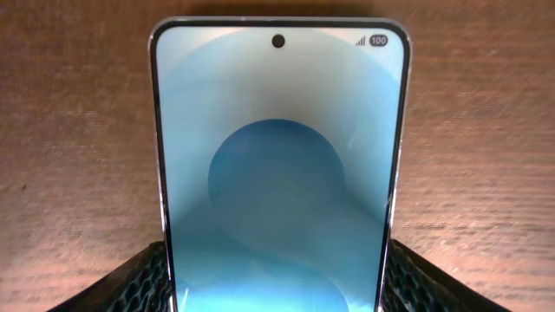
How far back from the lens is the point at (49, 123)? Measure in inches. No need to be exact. Somewhere near 4 inches.
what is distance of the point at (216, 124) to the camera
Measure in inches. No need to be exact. 3 inches from the camera.
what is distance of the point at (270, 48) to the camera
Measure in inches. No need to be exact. Looks like 3 inches.
